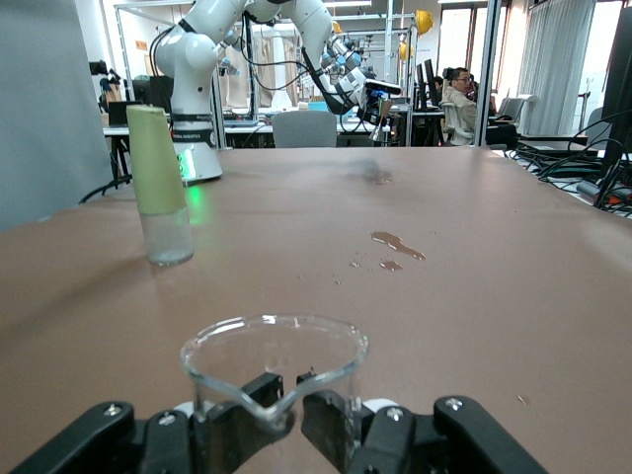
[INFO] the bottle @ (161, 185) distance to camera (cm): 56
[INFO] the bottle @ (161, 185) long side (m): 0.24
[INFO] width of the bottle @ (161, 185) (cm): 7
